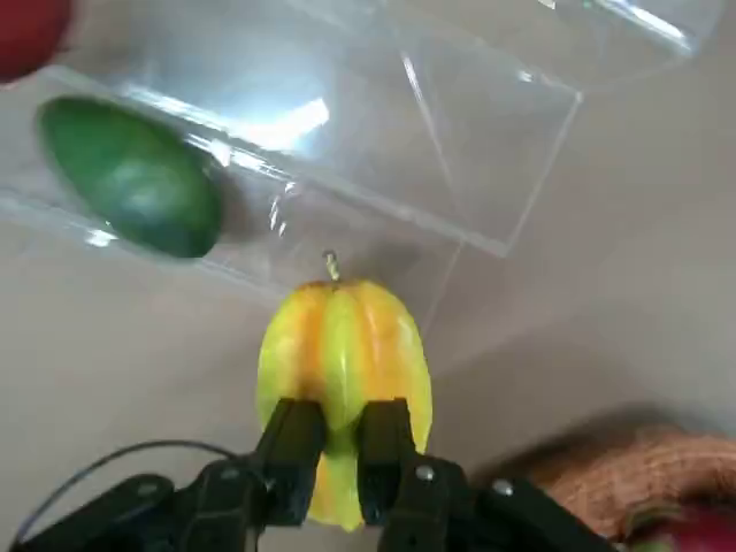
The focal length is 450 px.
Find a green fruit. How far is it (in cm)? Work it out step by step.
Position in the image: (132, 173)
Endpoints: (98, 217), (165, 123)
Span in the image = √((165 − 98)² + (217 − 123)²) = 115 px
Actual span ≈ 5.3 cm
Distance = focal length × actual span / span in the image = 450 × 5.3 / 115 = 20.7 cm
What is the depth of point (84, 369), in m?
0.296
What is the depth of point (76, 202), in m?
0.270
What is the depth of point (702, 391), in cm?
35.6
